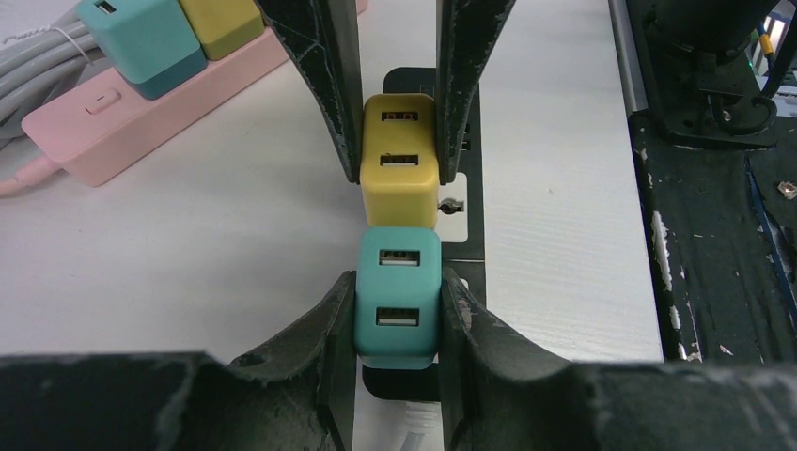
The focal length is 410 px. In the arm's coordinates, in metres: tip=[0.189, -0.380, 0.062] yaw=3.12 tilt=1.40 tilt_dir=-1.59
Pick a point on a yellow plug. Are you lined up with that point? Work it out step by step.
Yellow plug: at (399, 176)
Spot straight below the gripper: (399, 277)
Error right in the image ≈ 0.001 m
Error up in the image ≈ 0.019 m
Image right, in the arm's axes = (cos(yaw), sin(yaw)) = (cos(3.12), sin(3.12)) = (-1.000, 0.022)
Image up, in the arm's axes = (-sin(yaw), cos(yaw)) = (-0.022, -1.000)
Move = error right * image right + error up * image up = 0.001 * (-1.000, 0.022) + 0.019 * (-0.022, -1.000) = (-0.001, -0.019) m
New position = tip + move = (0.189, -0.380) + (-0.001, -0.019) = (0.188, -0.399) m
Length of the move = sqrt((-0.001)^2 + (-0.019)^2) = 0.019 m
Lined up (within 0.02 m)? 0.019 < 0.02, so yes
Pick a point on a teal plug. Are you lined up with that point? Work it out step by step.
Teal plug: at (399, 267)
Spot straight below the gripper: (399, 277)
Error right in the image ≈ 0.000 m
Error up in the image ≈ -0.008 m (as if seen from straight overhead; perspective puts the point's pixel above the landing spot)
Image right, in the arm's axes = (cos(yaw), sin(yaw)) = (cos(3.12), sin(3.12)) = (-1.000, 0.022)
Image up, in the arm's axes = (-sin(yaw), cos(yaw)) = (-0.022, -1.000)
Move = error right * image right + error up * image up = 0.000 * (-1.000, 0.022) + (-0.008) * (-0.022, -1.000) = (0.000, 0.008) m
New position = tip + move = (0.189, -0.380) + (0.000, 0.008) = (0.189, -0.372) m
Length of the move = sqrt(0.000^2 + 0.008^2) = 0.008 m
Lined up (within 0.02 m)? 0.008 < 0.02, so yes
